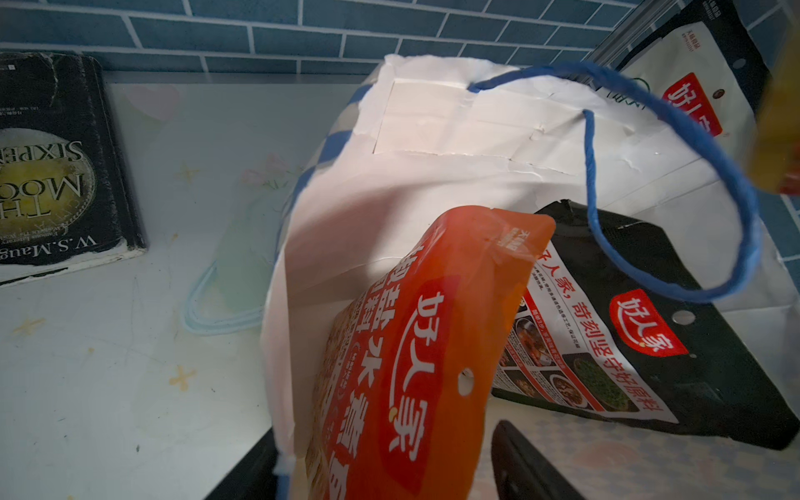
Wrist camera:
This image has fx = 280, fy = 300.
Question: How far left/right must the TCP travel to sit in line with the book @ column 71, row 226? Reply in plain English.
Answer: Centering the tool tip on the book @ column 71, row 226 calls for a sideways translation of 301 mm left.

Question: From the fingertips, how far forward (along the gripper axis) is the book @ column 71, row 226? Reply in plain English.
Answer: Looking down the gripper's axis, the fingertips are behind the book @ column 71, row 226 by 190 mm.

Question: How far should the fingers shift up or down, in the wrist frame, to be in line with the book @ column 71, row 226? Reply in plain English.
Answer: The end-effector-frame vertical offset from the gripper line to the book @ column 71, row 226 comes out to 3 mm up.

